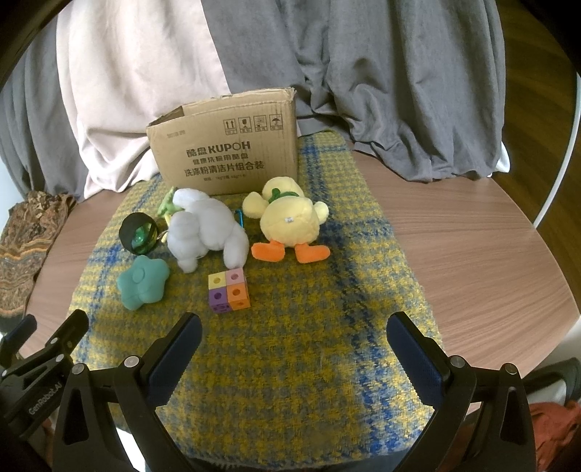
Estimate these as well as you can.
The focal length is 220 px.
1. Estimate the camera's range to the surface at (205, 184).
344 millimetres.
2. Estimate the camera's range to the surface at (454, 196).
350 millimetres.
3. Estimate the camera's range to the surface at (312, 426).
143 millimetres.
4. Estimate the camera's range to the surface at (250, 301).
229 millimetres.
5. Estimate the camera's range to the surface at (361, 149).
458 millimetres.
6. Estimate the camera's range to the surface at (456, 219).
306 millimetres.
